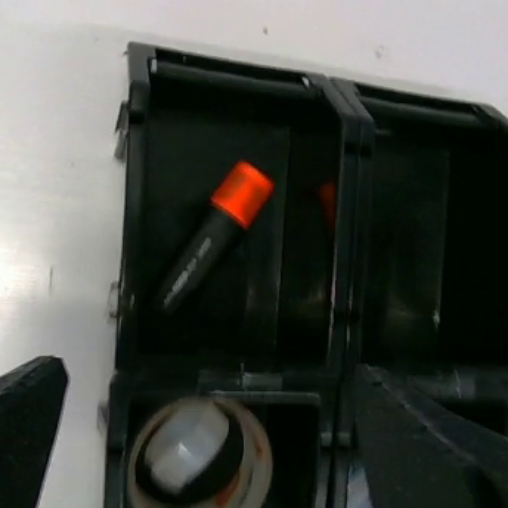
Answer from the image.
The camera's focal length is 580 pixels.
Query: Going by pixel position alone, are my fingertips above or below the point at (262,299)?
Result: below
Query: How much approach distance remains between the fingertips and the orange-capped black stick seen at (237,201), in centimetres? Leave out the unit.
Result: 19.3
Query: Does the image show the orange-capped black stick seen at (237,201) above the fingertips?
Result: yes
